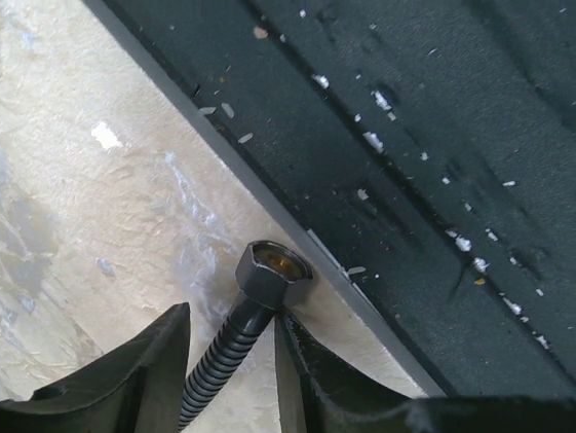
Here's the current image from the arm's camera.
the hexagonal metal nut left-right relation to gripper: Right
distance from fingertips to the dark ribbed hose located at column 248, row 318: 1.1cm
